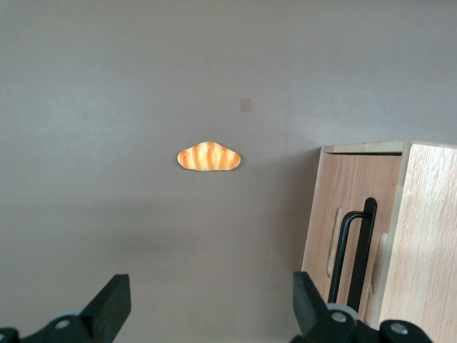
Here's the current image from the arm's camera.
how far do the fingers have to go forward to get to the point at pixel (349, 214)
19.6 cm
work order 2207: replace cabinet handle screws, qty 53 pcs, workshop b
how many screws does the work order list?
53 pcs
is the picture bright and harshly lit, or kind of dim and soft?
kind of dim and soft
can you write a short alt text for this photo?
a striped, bread-like item lies on a plain grey surface near a light wooden cabinet with a black handle.
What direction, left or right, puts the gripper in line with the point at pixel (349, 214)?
right
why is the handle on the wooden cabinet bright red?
it isn't red, the handle on the wooden cabinet is black.
